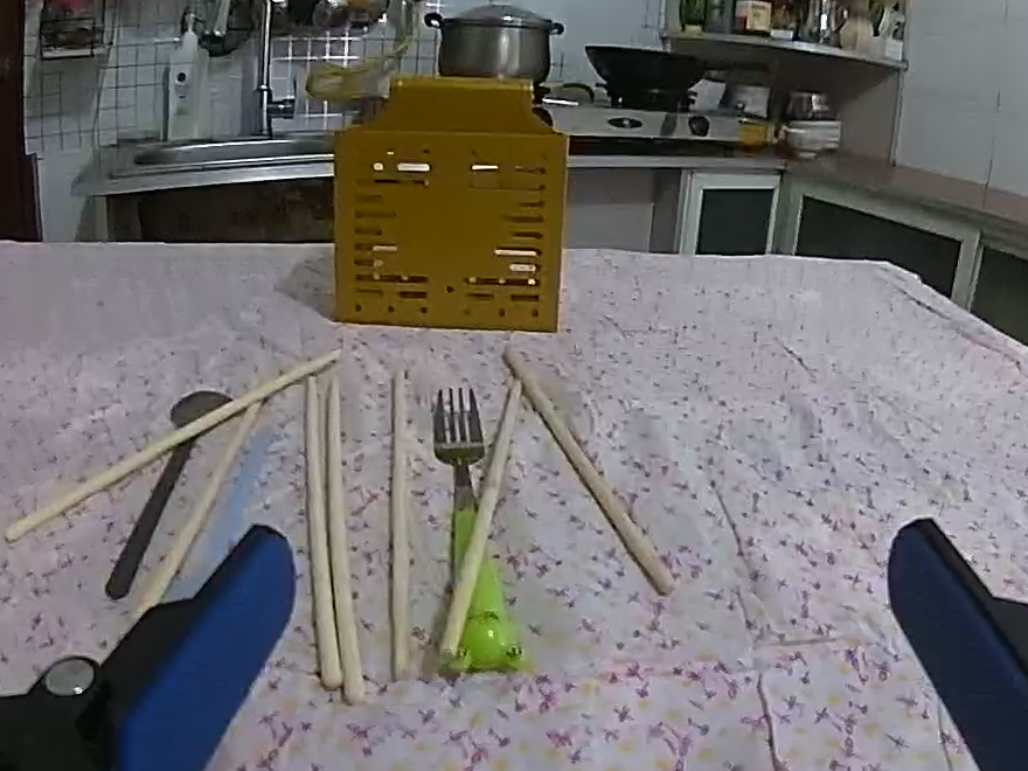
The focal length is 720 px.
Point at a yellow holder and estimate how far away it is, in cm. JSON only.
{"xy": [449, 203], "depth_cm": 44.9}
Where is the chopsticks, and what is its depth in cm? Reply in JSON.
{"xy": [335, 530], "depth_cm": 25.0}
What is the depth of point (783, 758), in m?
0.17
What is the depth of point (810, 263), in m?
0.71
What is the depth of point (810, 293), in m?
0.59
